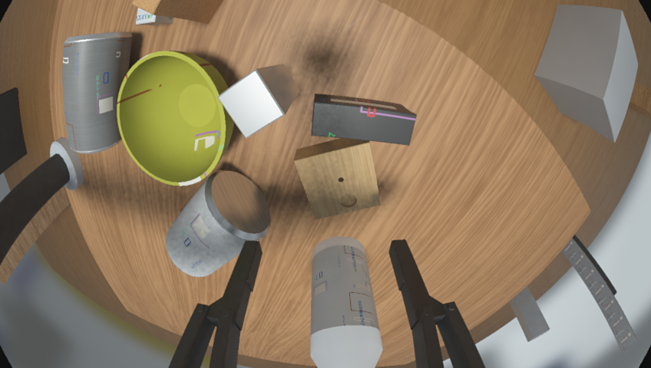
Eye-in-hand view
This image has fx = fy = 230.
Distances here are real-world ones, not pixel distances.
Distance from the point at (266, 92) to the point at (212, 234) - 0.125 metres
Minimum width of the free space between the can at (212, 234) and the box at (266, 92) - 0.073 metres
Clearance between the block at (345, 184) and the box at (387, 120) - 0.006 metres
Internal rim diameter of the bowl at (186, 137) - 0.100 metres
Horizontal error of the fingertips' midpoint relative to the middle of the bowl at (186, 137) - 0.142 metres
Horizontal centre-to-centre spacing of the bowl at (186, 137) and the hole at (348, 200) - 0.168 metres
